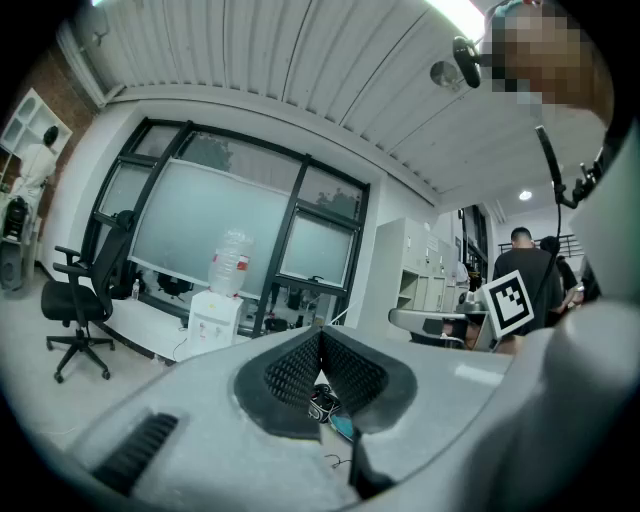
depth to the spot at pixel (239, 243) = 0.912 metres
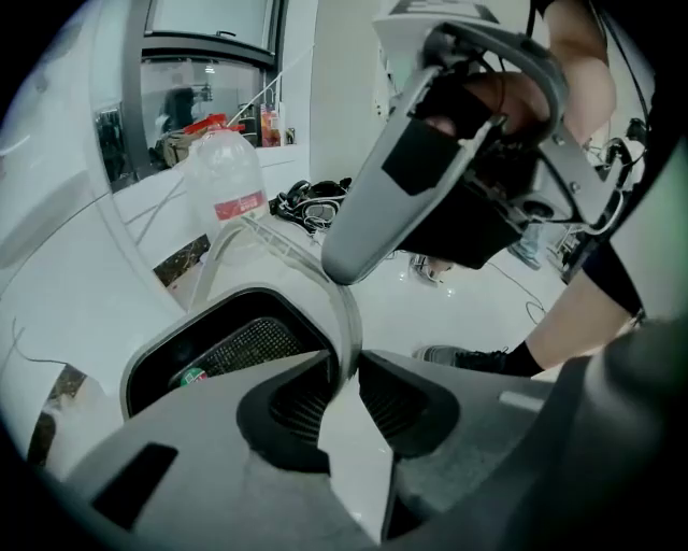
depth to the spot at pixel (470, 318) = 0.454 metres
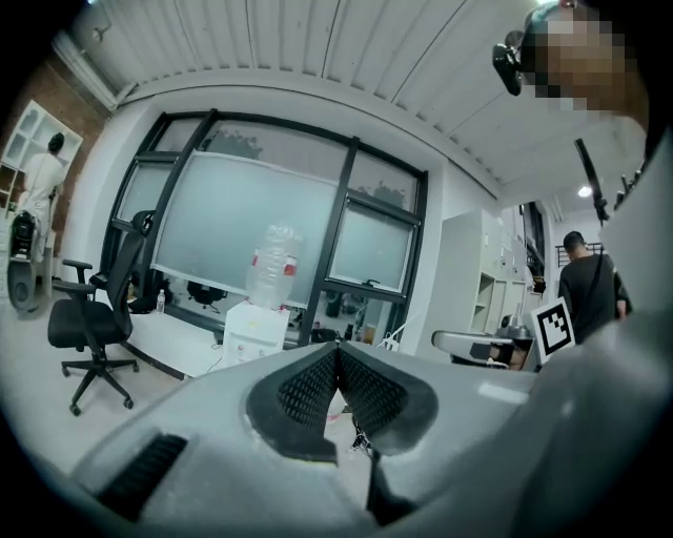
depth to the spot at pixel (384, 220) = 1.579 metres
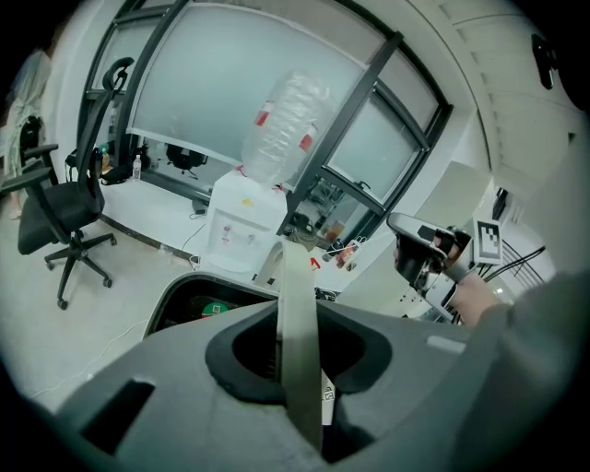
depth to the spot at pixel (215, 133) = 0.815 metres
